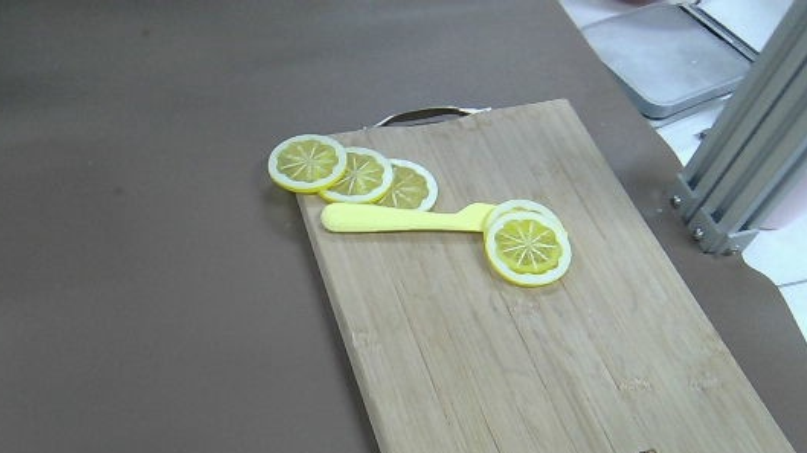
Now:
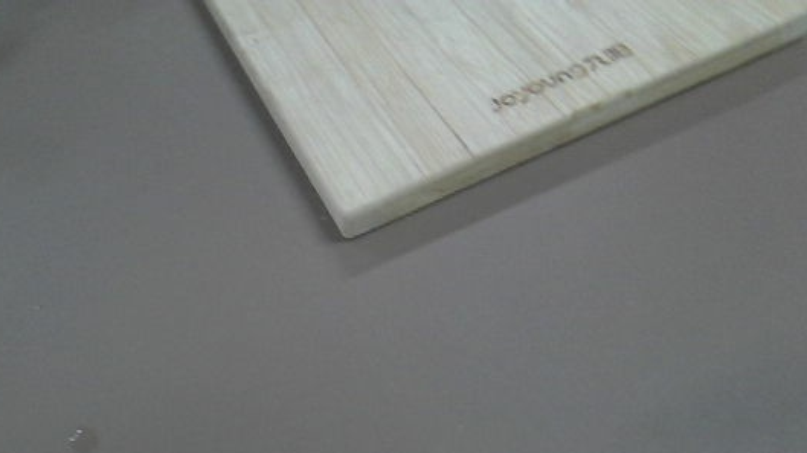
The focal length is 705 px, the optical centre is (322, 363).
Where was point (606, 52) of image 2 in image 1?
out of view
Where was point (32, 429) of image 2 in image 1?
out of view
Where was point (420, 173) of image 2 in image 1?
out of view
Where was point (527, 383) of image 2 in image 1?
out of view
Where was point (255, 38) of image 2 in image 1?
[365, 339]
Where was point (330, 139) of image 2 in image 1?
out of view
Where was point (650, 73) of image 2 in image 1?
out of view
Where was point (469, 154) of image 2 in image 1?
out of view
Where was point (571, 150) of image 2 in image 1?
out of view
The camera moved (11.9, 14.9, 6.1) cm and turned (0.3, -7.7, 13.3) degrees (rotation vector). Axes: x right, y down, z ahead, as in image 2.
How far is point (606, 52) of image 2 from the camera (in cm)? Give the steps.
Same point in image 1: out of view, so can't triangulate
Depth ≈ 32.7 cm
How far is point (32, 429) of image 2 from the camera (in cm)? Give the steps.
Same point in image 1: out of view, so can't triangulate
Depth ≈ 29.9 cm
